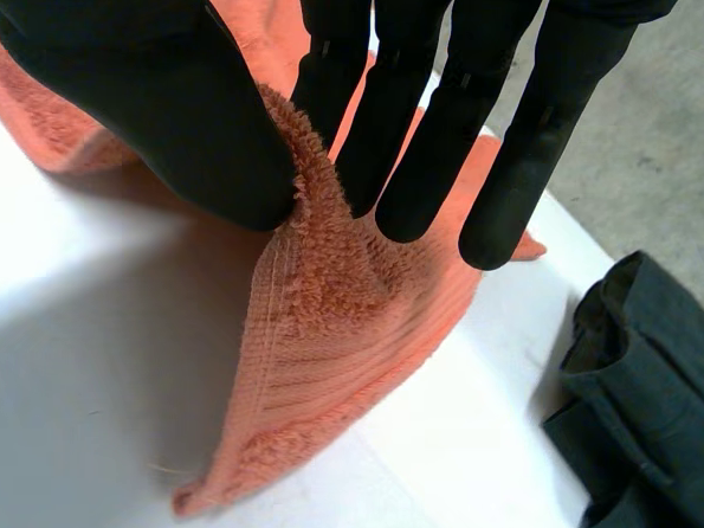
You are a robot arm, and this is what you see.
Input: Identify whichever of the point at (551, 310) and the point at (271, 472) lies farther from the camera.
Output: the point at (551, 310)
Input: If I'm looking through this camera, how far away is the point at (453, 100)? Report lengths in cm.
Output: 12.7 cm
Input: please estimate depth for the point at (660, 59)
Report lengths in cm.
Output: 52.9 cm
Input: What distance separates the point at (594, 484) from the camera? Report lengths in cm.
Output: 25.4 cm
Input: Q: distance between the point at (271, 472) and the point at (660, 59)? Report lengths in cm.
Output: 61.6 cm
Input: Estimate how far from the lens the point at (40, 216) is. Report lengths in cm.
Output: 15.7 cm
